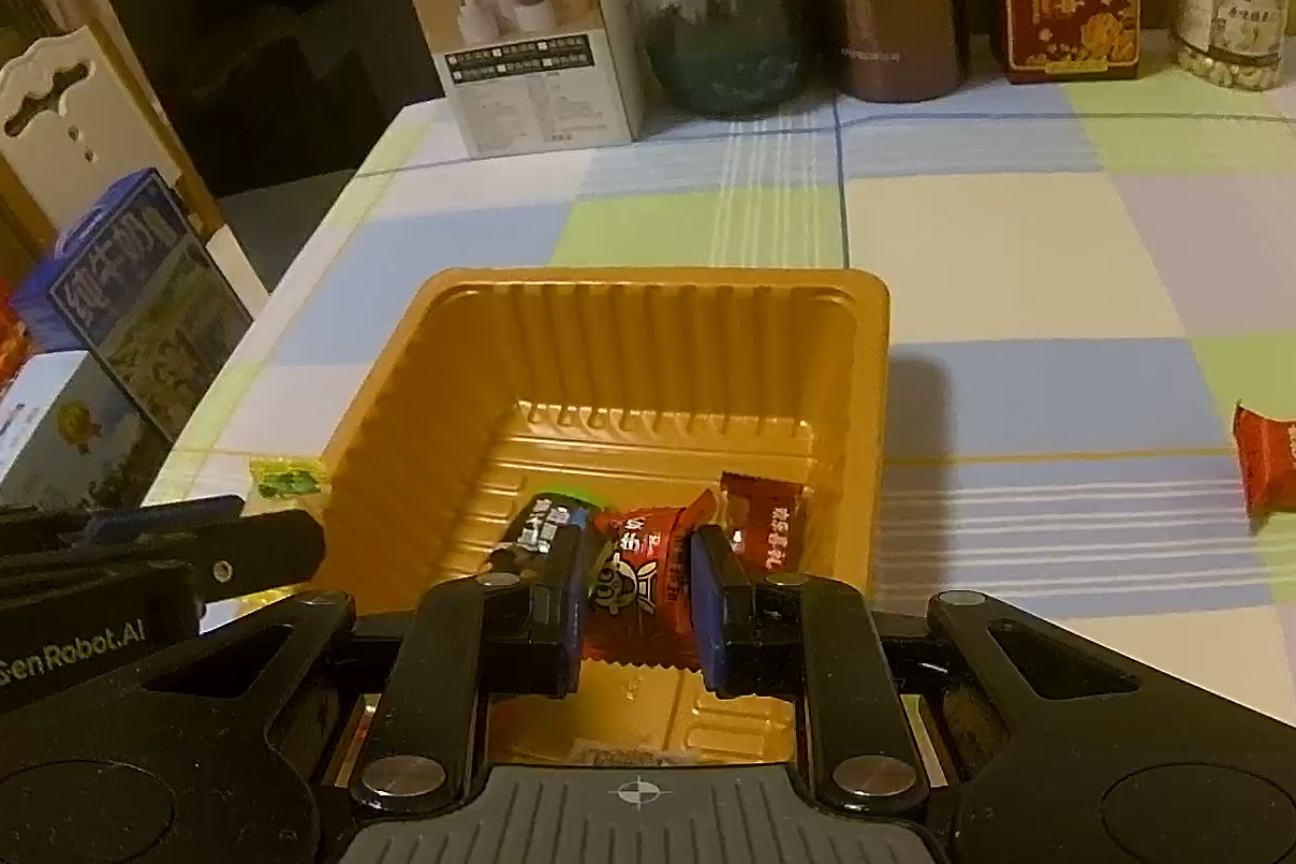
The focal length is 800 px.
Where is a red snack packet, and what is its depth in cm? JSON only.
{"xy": [642, 614], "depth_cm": 13.3}
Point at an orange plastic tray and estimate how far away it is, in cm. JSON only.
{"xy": [636, 386], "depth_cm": 37.0}
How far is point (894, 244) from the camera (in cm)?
42.0
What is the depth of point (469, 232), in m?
0.523
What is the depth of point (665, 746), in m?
0.257
